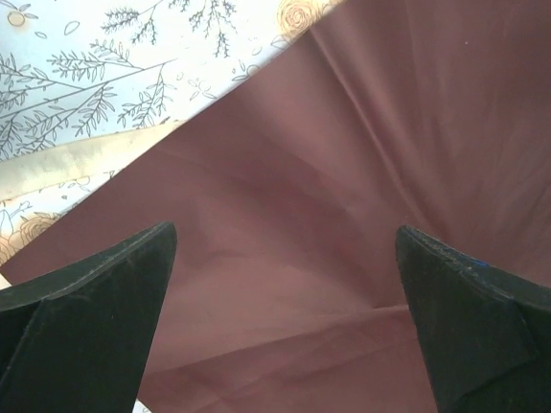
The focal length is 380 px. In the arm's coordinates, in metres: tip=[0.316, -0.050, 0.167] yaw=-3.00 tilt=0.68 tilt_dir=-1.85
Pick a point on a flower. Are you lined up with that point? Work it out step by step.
Flower: at (300, 10)
Spot straight below the gripper: (225, 161)
Offset right in the picture ≈ 0.057 m
Offset up in the picture ≈ 0.109 m
Picture right, in the arm's axes = (cos(yaw), sin(yaw)) = (cos(-3.00), sin(-3.00)) = (-0.990, -0.141)
Picture up, in the arm's axes = (-sin(yaw), cos(yaw)) = (0.141, -0.990)
Move = offset right × picture right + offset up × picture up = 0.057 × (-0.990, -0.141) + 0.109 × (0.141, -0.990) = (-0.041, -0.116) m
Goal = tip + move = (0.316, -0.050) + (-0.041, -0.116) = (0.275, -0.166) m
Distance to move = √((-0.041)² + (-0.116)²) = 0.123 m
Lined up (within 0.02 m)? 0.123 ≥ 0.02, so no
